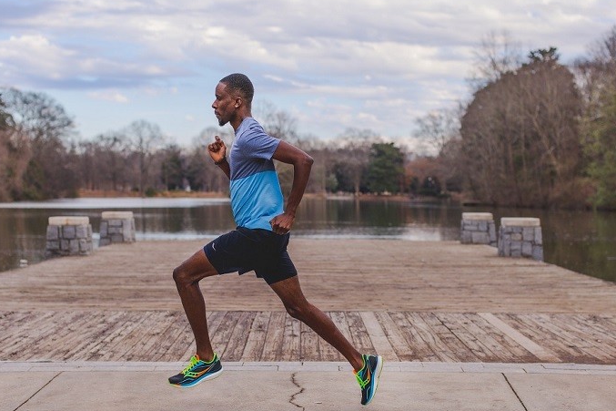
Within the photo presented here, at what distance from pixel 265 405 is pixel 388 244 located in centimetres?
1451

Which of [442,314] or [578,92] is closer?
[442,314]

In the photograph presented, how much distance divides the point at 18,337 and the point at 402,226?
2726cm

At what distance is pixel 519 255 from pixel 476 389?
1053 cm

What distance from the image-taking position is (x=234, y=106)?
455cm

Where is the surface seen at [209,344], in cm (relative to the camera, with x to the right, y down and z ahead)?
(-58, 82, 467)

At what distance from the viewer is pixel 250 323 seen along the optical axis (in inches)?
286

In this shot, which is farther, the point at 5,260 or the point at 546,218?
the point at 546,218

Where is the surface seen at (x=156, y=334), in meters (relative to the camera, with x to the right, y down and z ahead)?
(-1.28, 1.09, 6.71)

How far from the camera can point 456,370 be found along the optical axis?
5.03 meters

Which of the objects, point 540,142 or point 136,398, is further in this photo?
point 540,142

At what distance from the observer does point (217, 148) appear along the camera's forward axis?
188 inches

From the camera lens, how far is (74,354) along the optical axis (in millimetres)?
5883

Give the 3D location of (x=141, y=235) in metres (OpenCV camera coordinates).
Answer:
(-5.50, 0.99, 26.28)

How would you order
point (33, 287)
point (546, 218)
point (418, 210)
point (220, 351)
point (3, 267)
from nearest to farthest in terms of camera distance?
point (220, 351) < point (33, 287) < point (3, 267) < point (546, 218) < point (418, 210)

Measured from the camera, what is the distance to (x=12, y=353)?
19.4 ft

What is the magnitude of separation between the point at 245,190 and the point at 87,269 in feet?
28.8

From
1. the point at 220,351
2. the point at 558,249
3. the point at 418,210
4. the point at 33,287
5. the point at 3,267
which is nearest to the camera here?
the point at 220,351

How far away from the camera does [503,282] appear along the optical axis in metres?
10.8

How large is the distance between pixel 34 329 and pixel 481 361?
3868mm

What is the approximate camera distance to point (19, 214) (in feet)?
139

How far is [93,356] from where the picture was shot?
5.82 metres

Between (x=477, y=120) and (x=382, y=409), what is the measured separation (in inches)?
2517
